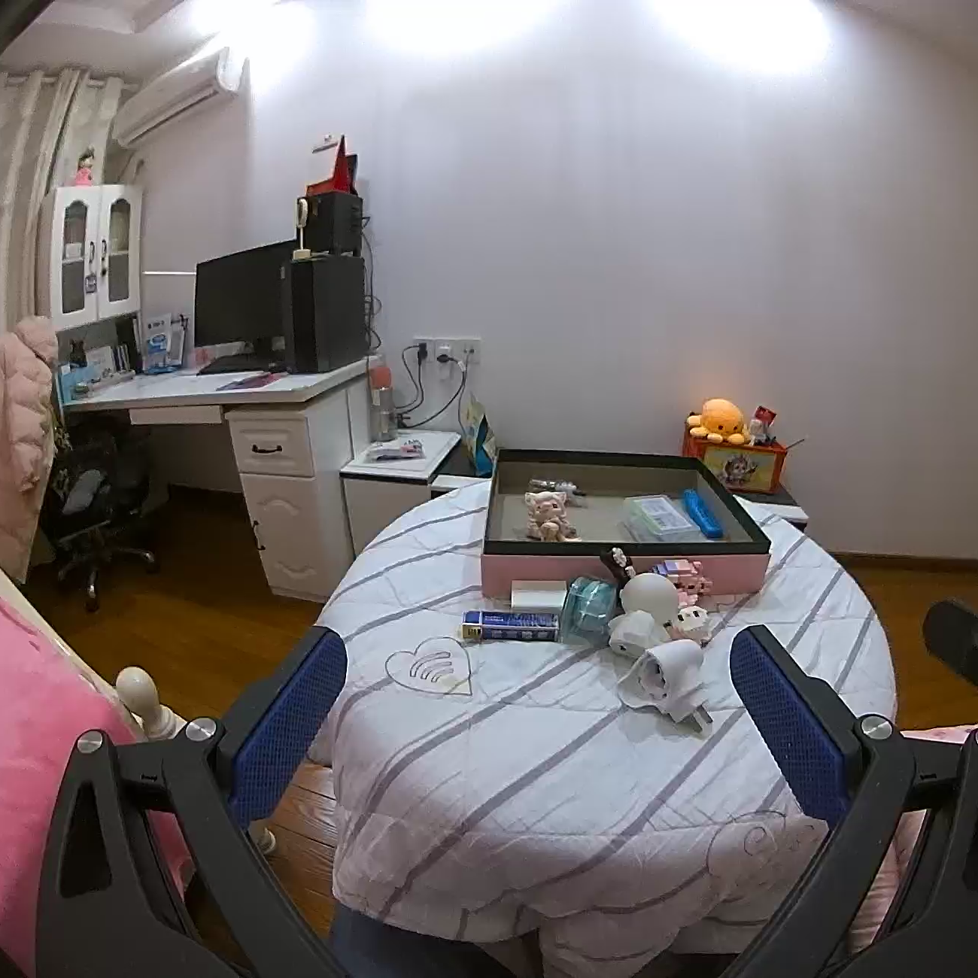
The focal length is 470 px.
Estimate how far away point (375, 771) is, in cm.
25.9
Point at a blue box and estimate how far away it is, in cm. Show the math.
Pixel: (510, 625)
Endpoints: (460, 627), (558, 625)
Size in pixels = √((558 − 460)² + (627 − 625)²) = 98 px
Actual size ≈ 8.0 cm
Depth = focal length × actual size ÷ size in pixels = 470 × 8.0 ÷ 98 = 38.4 cm
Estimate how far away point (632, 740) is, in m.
0.275
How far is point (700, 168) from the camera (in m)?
1.187
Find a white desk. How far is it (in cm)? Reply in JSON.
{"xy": [245, 407], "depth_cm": 113.1}
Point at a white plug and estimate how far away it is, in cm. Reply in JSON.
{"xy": [670, 678], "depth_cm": 28.3}
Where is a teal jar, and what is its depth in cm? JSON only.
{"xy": [587, 600], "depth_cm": 36.1}
